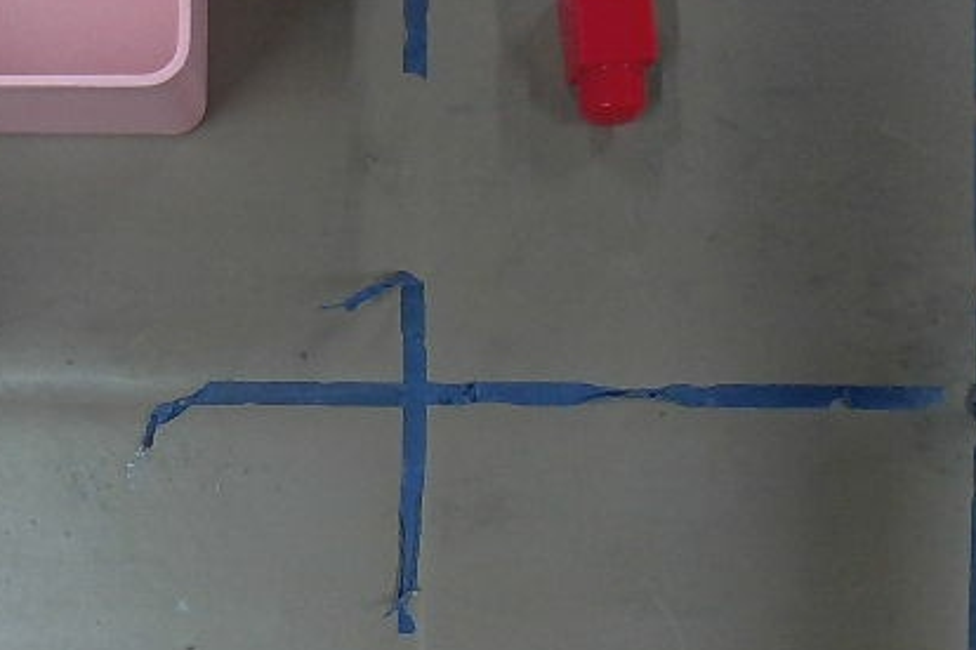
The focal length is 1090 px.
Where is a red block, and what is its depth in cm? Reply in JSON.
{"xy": [609, 43], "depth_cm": 42.9}
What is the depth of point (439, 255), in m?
0.463
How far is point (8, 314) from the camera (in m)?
0.468
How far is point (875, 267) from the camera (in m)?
0.457
